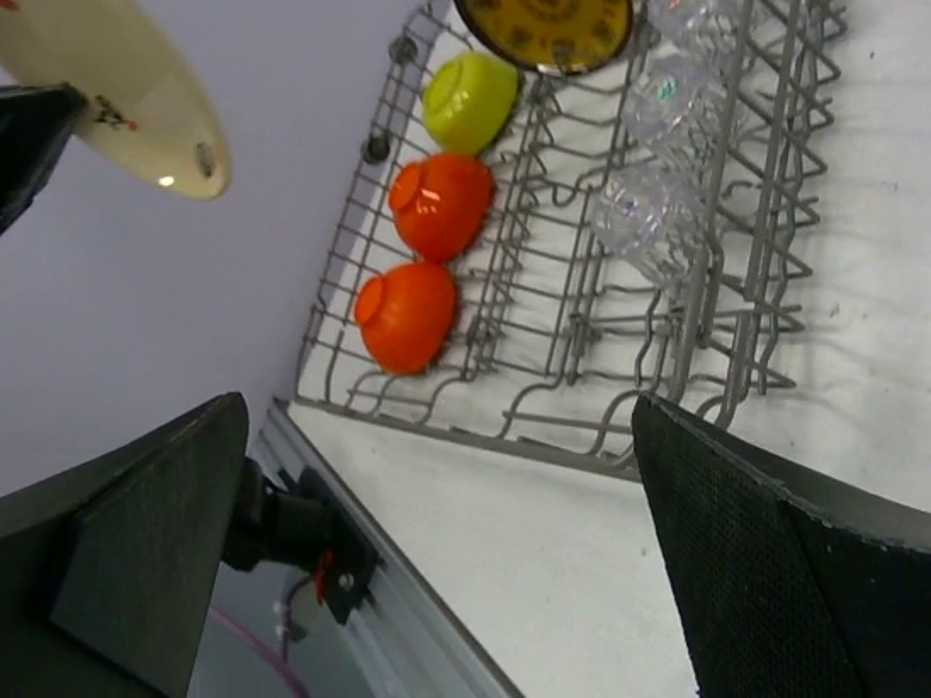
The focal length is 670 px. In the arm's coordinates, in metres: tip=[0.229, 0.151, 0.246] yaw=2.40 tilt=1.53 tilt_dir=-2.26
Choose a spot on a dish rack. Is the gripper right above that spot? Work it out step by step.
Dish rack: at (561, 337)
Going straight down, the gripper lands at: (915, 550)
Gap right in the picture ≈ -0.162 m
Gap up in the picture ≈ 0.183 m
Picture right, in the arm's axes = (cos(yaw), sin(yaw)) = (cos(2.40), sin(2.40)) = (-0.737, 0.675)
Picture up, in the arm's axes = (-sin(yaw), cos(yaw)) = (-0.675, -0.737)
Move = gap right * picture right + gap up * picture up = -0.162 * (-0.737, 0.675) + 0.183 * (-0.675, -0.737) = (-0.004, -0.244) m
Target = tip + move = (0.229, 0.151) + (-0.004, -0.244) = (0.225, -0.093) m
Length of the move = sqrt((-0.004)^2 + (-0.244)^2) = 0.244 m
Lined up (within 0.02 m)? 0.244 >= 0.02, so no
